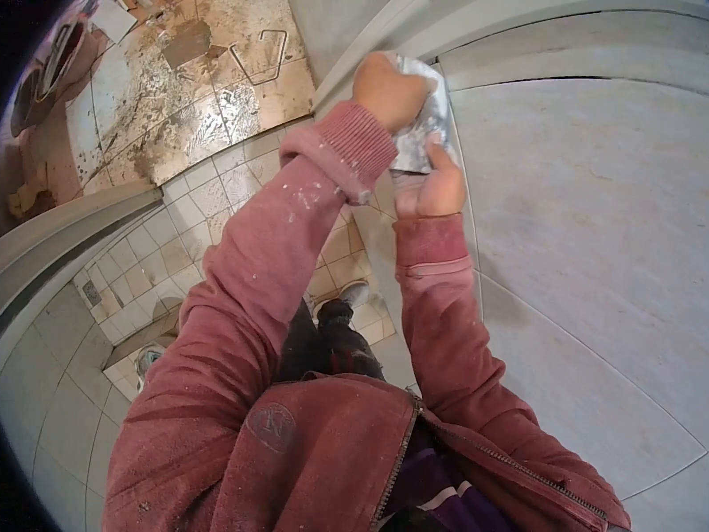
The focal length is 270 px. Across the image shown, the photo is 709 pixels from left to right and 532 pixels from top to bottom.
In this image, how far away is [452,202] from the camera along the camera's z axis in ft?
0.781

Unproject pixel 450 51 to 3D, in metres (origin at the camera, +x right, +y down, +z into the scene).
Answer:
(0.090, -0.223, 0.204)

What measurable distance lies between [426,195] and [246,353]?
204 millimetres

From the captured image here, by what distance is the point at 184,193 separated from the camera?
0.850m

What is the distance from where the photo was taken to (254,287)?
204 millimetres

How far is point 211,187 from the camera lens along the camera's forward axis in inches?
34.54

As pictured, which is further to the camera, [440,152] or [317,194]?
[440,152]

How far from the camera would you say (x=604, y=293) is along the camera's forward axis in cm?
15.8

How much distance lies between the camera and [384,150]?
19.9 centimetres

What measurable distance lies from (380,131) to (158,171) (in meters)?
0.928

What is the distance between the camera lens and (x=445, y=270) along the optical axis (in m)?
0.243

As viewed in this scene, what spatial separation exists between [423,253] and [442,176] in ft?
0.245

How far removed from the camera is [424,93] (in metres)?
0.196

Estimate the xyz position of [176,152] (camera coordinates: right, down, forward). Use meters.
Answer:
(-0.629, -0.386, 0.733)

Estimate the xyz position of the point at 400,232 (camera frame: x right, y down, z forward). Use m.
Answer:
(0.044, -0.032, 0.258)

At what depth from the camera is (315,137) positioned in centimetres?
19.0

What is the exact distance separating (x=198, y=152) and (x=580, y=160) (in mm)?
991

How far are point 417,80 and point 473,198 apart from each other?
0.168 metres

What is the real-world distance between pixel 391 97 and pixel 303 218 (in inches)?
4.75
